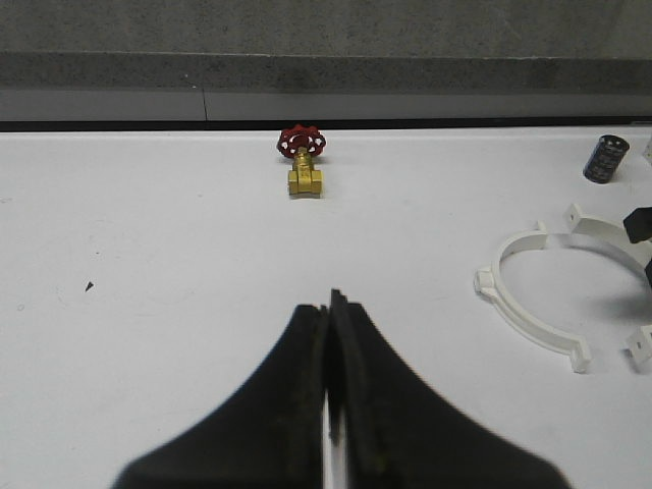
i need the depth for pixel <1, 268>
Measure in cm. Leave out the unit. 42.8
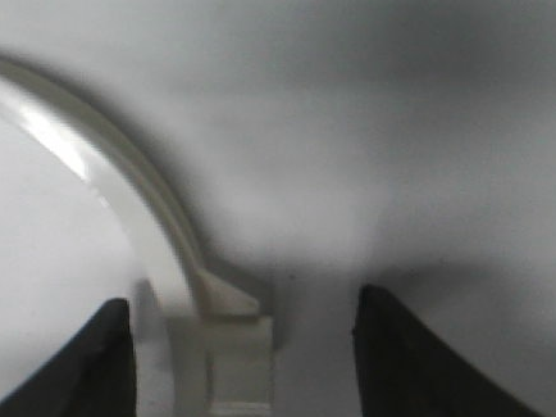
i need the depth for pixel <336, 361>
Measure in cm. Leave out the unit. 13.3
